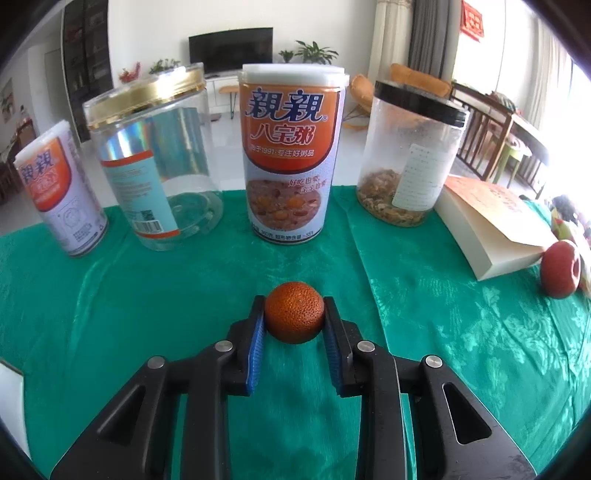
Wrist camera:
Query: Which would take more copies to span the length of a table: the plastic container seen at (415, 132) or the small orange fruit seen at (294, 307)?
1: the small orange fruit
2: the plastic container
Result: 1
Query: If the frame were rotated by two half-turns, where would the small orange fruit seen at (294, 307) sit relative to the white book seen at (466, 211), right or left?
1: right
2: left
Result: 2
Query: If the picture were rotated 90 degrees clockwise, would the white book seen at (466, 211) appear below or above the small orange fruit seen at (294, 307)?
1: below
2: above
Result: 1
Query: When grasped by the same hand, would the plastic container seen at (415, 132) stick out less far from the fingers than the small orange fruit seen at (294, 307)?
1: yes
2: no
Result: 2
Query: With focus locked on the white book seen at (466, 211), does the small orange fruit seen at (294, 307) sit in front of the focus or behind the focus?
1: behind the focus
2: in front of the focus
Result: 2
Query: Which direction should the white book seen at (466, 211) be pushed, toward the camera or away from the camera, so it ends up the same distance from the lens as the small orange fruit seen at (294, 307)?
1: away from the camera
2: toward the camera
Result: 2
